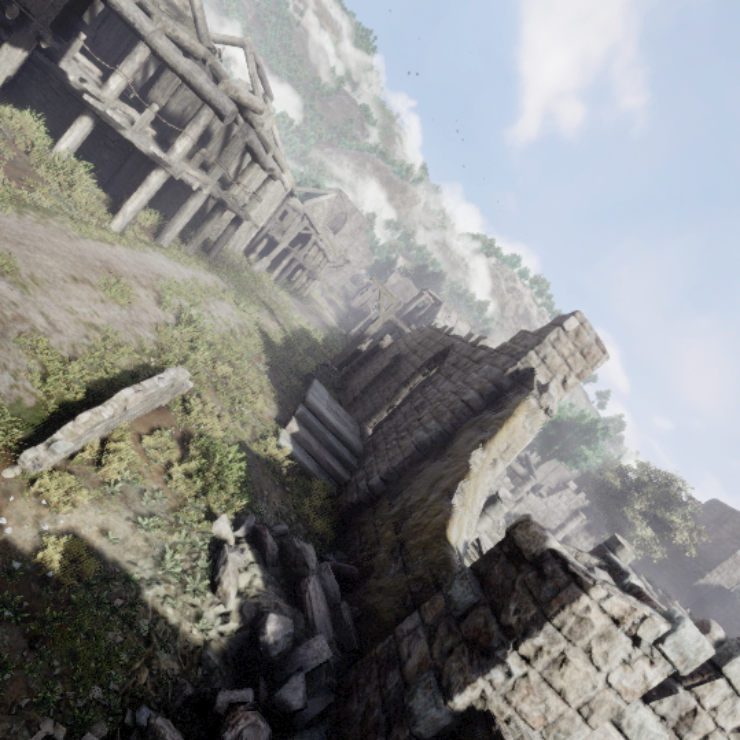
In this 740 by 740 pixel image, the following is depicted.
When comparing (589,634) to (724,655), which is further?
(724,655)

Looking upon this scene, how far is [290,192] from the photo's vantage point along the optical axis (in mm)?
29320

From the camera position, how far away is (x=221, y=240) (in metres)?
19.0

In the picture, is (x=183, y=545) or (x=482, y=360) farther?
(x=482, y=360)

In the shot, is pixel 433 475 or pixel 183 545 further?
pixel 433 475

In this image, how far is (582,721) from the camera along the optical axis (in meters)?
4.50

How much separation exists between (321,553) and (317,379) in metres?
8.94

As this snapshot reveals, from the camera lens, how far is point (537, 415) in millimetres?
8645

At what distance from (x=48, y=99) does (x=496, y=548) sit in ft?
59.9

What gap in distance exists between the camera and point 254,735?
4238mm

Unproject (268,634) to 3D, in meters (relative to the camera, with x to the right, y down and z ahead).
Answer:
(-1.25, 3.23, 5.29)

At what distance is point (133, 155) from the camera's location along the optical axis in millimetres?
13914

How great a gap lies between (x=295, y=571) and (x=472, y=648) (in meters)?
3.06

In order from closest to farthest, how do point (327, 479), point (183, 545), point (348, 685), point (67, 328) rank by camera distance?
1. point (348, 685)
2. point (183, 545)
3. point (67, 328)
4. point (327, 479)

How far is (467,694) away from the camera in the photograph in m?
4.33

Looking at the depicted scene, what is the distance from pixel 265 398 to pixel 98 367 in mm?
5236

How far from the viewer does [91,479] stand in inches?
217

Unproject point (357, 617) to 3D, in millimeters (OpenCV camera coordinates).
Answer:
(-206, 3876, 6885)

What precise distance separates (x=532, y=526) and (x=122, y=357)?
270 inches

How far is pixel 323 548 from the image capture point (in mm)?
8863

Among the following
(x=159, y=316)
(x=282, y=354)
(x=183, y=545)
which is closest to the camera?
(x=183, y=545)

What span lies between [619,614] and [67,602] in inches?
212

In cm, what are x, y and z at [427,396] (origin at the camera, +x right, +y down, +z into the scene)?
(165, 76, 1286)
